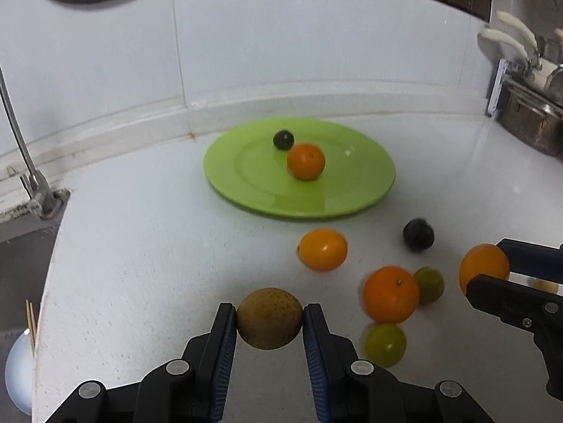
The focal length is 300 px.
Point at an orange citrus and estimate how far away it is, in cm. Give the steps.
Location: (322, 249)
Opposite edges: (296, 250), (348, 250)
Apparent size = 348 - 296 = 52 px
Real size ≈ 3.9 cm
Distance from the camera = focal length · real size / apparent size = 300 · 3.9 / 52 = 22.5 cm
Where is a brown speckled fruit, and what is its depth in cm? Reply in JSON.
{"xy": [269, 318], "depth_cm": 10.6}
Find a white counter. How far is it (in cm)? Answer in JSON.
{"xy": [137, 257], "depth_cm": 24.4}
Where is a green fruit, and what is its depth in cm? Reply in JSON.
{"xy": [428, 284], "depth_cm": 19.2}
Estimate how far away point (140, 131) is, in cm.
38.1
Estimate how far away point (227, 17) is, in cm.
32.0
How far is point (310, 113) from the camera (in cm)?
44.8
